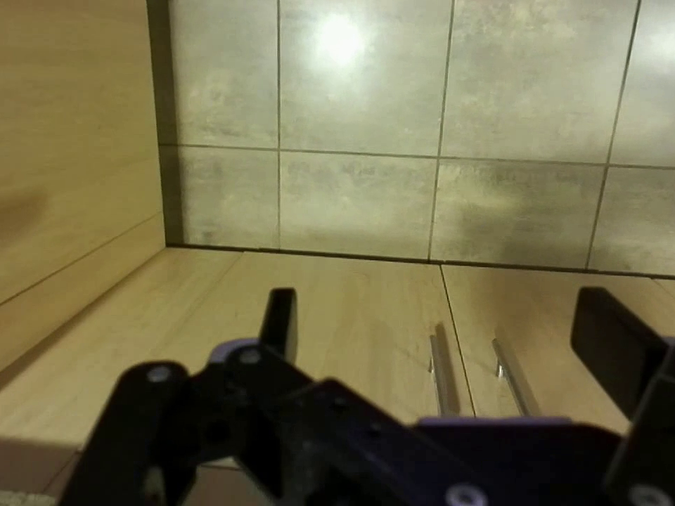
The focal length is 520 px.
Operator: Estimate depth: the spot at pixel (356,272).
Robot: 101.6 cm
Operator: What distance separates the spot at pixel (335,474) from the spot at pixel (412,235)?
Robot: 110.6 cm
Operator: how much behind the spot at pixel (335,474) is the spot at pixel (412,235)
Robot: 109.0 cm
Operator: Depth reading at the spot at pixel (583,438)?
Robot: 9.3 cm
Operator: How much farther into the scene does the spot at pixel (476,221) lie than the spot at pixel (50,396)?
Robot: 55.1 cm
